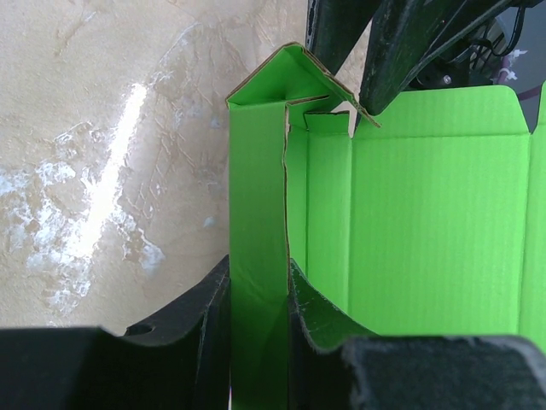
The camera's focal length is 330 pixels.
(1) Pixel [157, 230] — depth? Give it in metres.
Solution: 0.232 m
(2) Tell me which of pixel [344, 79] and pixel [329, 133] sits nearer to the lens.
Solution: Pixel [329, 133]
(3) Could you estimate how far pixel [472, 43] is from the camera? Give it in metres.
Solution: 0.370 m
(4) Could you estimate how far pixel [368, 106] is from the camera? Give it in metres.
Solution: 0.123 m
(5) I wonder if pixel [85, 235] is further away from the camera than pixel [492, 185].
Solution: Yes
